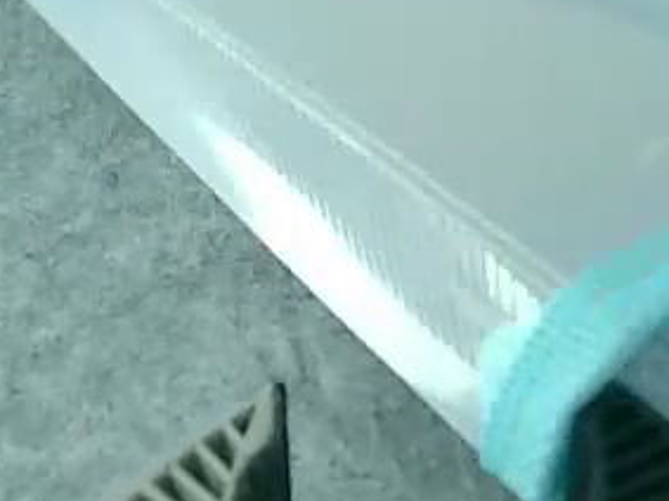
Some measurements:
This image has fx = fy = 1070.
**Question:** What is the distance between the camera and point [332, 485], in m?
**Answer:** The camera is 0.197 meters from point [332, 485].

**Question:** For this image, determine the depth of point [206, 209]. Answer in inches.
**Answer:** 8.5 inches.

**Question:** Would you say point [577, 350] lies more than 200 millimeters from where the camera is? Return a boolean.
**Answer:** False

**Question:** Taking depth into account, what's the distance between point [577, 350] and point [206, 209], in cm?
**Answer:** That's roughly 11.5 centimeters.

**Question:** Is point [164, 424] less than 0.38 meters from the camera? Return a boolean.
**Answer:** True

